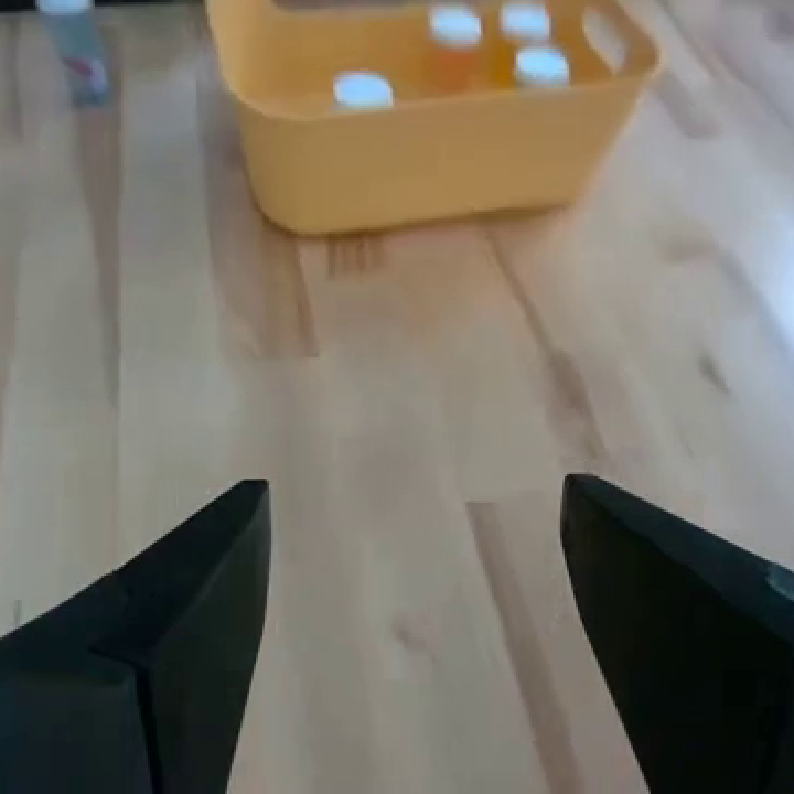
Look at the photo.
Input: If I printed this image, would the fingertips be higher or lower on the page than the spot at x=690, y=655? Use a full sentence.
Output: The fingertips are higher in the image.
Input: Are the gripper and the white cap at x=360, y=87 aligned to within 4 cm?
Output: no
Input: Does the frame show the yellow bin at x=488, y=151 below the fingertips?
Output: No.
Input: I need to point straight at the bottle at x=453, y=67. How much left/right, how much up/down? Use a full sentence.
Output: Getting the TCP in line with the bottle at x=453, y=67 takes 3.6 cm right and 8.3 cm up.
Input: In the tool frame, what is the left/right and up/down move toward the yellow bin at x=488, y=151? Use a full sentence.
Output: Depth aside, aligning with the yellow bin needs a move of 4.4 cm right and 4.3 cm up.
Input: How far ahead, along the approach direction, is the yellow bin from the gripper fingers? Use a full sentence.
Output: Looking down the gripper's axis, the fingertips are behind the yellow bin by 24.3 cm.
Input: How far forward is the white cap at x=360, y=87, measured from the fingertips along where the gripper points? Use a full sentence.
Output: Along the gripper's pointing direction, the white cap at x=360, y=87 lies ahead of the fingertips by 26.1 cm.
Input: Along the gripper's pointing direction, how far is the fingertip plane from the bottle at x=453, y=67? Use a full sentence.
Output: The remaining forward travel before the fingers are even with the bottle at x=453, y=67 is 32.8 cm.
